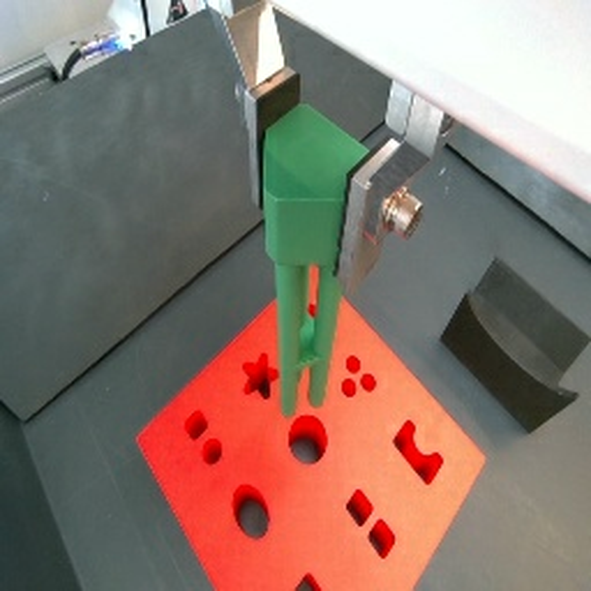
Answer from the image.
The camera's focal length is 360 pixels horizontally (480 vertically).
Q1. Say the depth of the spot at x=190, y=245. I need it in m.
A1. Relative to the camera, the spot at x=190, y=245 sits at a depth of 0.454 metres.

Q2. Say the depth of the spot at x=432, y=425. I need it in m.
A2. Relative to the camera, the spot at x=432, y=425 sits at a depth of 0.340 metres.

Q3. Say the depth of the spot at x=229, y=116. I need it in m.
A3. Relative to the camera, the spot at x=229, y=116 sits at a depth of 0.455 metres.

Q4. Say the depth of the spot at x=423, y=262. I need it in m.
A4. Relative to the camera, the spot at x=423, y=262 sits at a depth of 0.486 metres.

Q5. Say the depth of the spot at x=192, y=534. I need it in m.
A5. Relative to the camera, the spot at x=192, y=534 sits at a depth of 0.296 metres.

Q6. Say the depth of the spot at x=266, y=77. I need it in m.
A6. Relative to the camera, the spot at x=266, y=77 sits at a depth of 0.130 metres.

